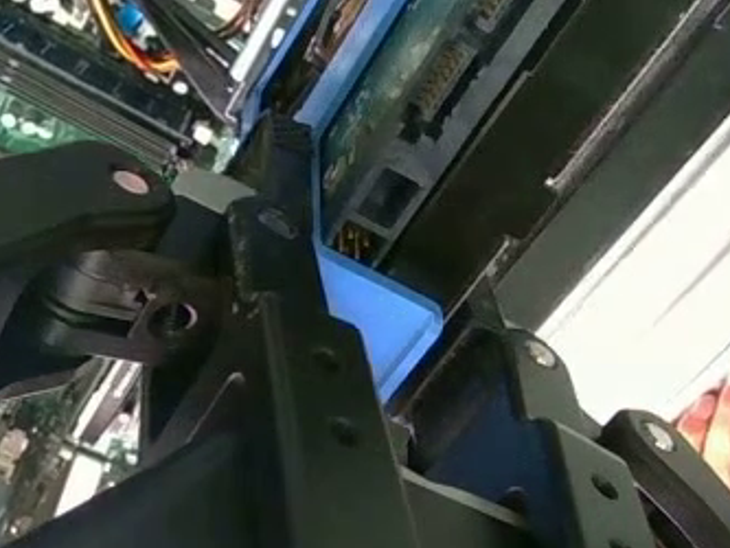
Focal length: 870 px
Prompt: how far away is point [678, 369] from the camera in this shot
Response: about 47 centimetres

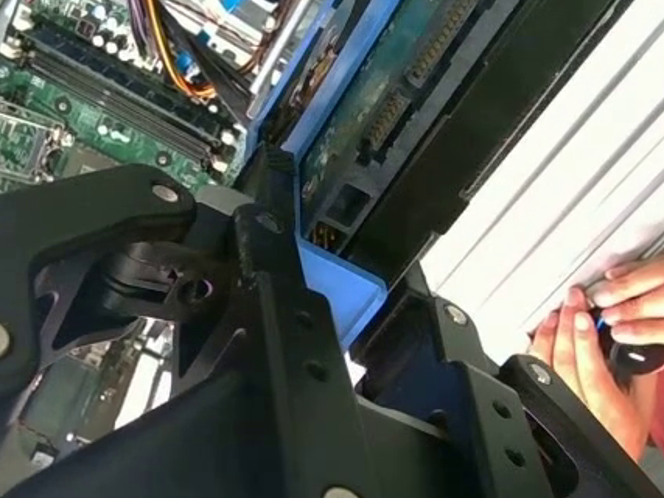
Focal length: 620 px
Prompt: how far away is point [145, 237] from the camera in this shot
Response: about 10 centimetres

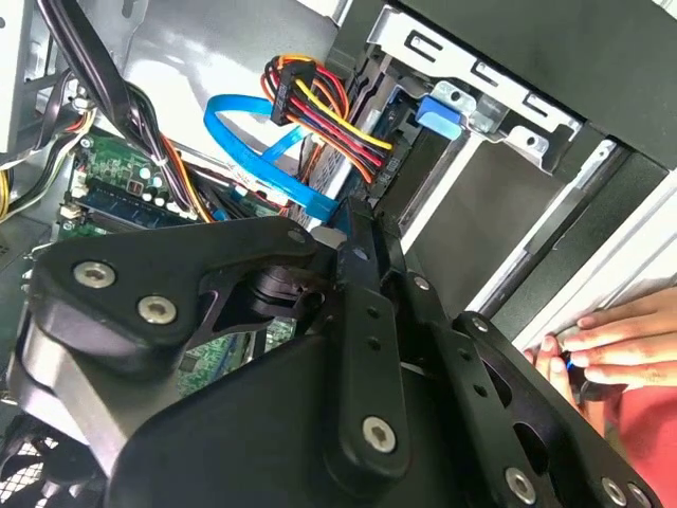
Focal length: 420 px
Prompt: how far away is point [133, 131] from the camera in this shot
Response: about 23 centimetres

